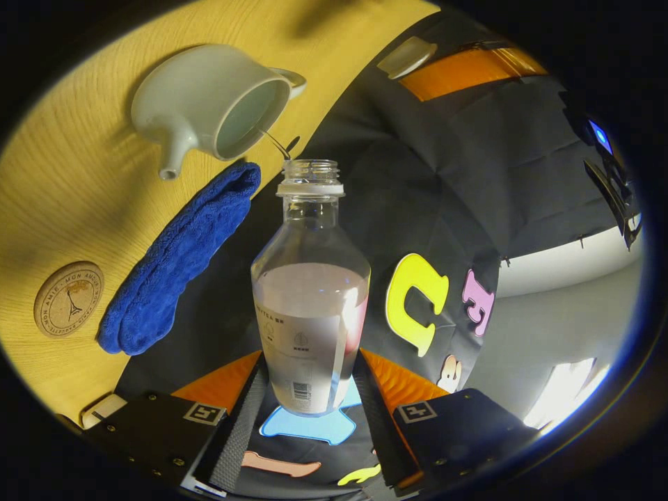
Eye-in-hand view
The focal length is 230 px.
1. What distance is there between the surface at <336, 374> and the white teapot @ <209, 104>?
approximately 0.163 meters
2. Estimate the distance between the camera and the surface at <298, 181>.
approximately 0.092 meters
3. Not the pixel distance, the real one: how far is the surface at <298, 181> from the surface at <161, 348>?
approximately 0.524 meters
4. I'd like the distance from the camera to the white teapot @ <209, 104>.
approximately 0.068 meters
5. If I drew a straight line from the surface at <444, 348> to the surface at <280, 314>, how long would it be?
approximately 0.919 meters
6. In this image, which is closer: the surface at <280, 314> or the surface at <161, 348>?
the surface at <280, 314>
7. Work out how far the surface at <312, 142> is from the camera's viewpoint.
approximately 0.557 meters
